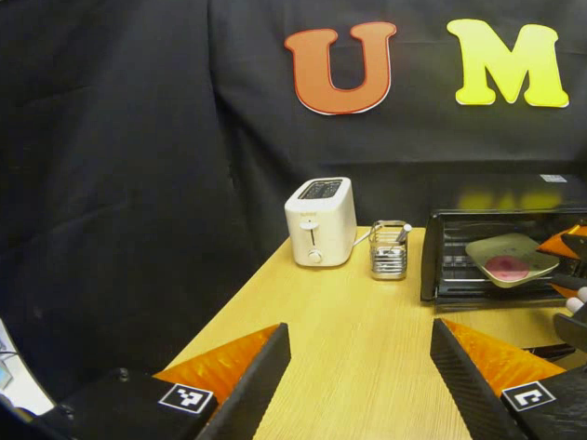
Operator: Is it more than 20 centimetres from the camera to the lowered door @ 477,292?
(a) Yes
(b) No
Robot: a
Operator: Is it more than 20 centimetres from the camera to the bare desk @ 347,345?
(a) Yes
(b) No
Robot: a
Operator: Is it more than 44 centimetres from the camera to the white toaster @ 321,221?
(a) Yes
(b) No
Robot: a
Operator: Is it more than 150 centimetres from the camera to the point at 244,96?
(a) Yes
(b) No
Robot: b
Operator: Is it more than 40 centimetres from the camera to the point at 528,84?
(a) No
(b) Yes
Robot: b
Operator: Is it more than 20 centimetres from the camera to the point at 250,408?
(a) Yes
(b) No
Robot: b
